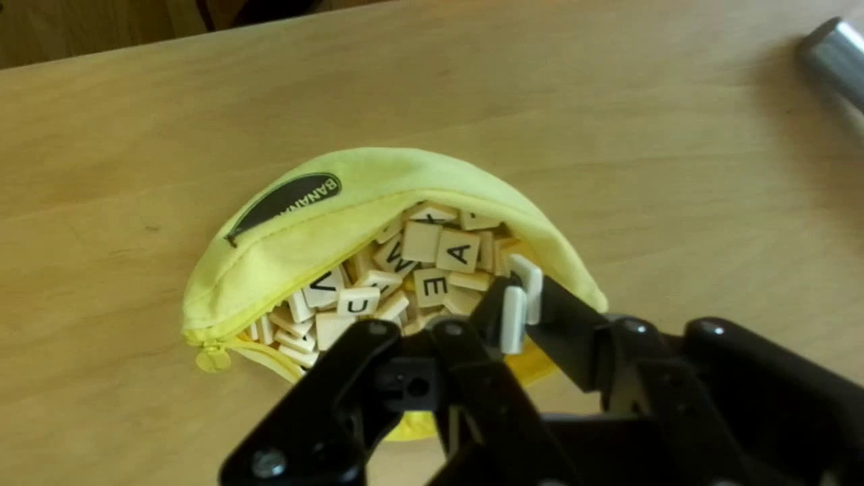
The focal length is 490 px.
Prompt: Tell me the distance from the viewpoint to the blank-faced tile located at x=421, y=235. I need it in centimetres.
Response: 23.7 centimetres

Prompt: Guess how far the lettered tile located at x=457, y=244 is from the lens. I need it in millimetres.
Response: 239 millimetres

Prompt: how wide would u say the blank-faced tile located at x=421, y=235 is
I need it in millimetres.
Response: 17 millimetres

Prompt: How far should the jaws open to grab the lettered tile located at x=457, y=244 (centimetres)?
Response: 1.9 centimetres

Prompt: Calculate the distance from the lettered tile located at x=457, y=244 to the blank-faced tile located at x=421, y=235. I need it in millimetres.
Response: 18 millimetres

